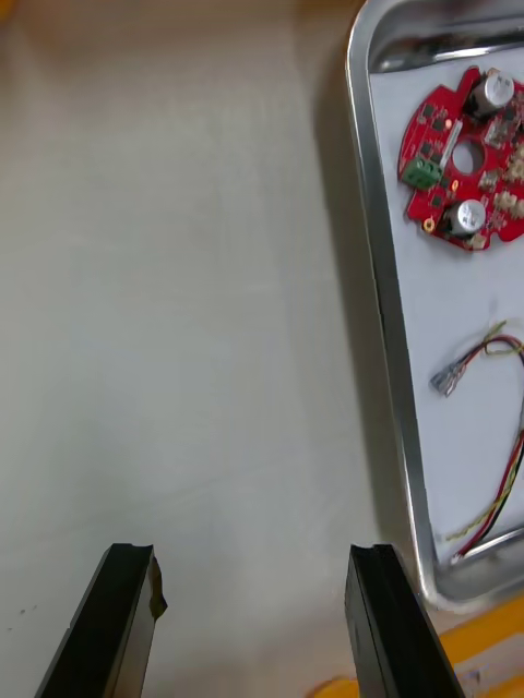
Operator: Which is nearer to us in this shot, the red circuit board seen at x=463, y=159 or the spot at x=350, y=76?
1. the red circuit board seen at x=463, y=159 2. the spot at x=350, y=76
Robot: 2.
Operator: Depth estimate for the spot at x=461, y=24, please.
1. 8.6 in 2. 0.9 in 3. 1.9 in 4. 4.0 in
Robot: 1.
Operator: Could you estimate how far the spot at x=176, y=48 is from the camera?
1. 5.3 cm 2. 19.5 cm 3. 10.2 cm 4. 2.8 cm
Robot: 2.
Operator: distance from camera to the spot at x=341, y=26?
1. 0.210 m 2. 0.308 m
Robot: 1.
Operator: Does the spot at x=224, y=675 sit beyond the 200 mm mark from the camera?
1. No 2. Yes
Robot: 2.
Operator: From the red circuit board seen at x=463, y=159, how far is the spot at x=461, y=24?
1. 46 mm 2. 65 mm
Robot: 2.
